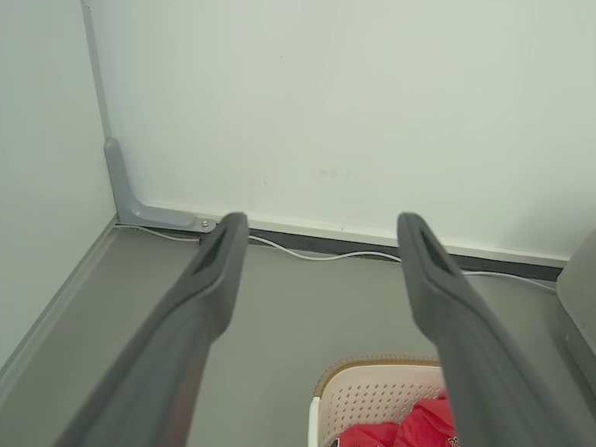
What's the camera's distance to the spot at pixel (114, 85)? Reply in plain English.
The range from the camera to the spot at pixel (114, 85) is 60.3 centimeters.
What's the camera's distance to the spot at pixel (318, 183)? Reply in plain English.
The range from the camera to the spot at pixel (318, 183) is 70.9 centimeters.
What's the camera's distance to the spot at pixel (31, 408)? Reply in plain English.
The range from the camera to the spot at pixel (31, 408) is 49.1 centimeters.
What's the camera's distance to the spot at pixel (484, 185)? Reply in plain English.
The range from the camera to the spot at pixel (484, 185) is 69.3 centimeters.
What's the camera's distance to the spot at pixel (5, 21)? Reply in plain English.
The range from the camera to the spot at pixel (5, 21) is 38.8 centimeters.
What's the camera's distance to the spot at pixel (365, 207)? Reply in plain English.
The range from the camera to the spot at pixel (365, 207) is 73.5 centimeters.
